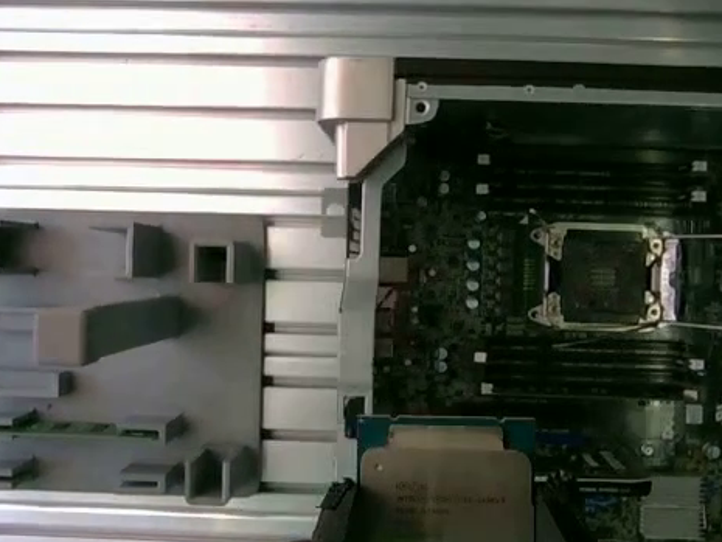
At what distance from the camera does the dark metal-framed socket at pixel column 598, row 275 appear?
16.5in
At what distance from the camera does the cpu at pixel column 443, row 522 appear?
6.0in
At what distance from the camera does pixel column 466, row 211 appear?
16.9in
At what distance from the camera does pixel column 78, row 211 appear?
18.7in
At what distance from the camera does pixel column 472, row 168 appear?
16.8in
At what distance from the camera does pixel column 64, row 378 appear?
18.4in
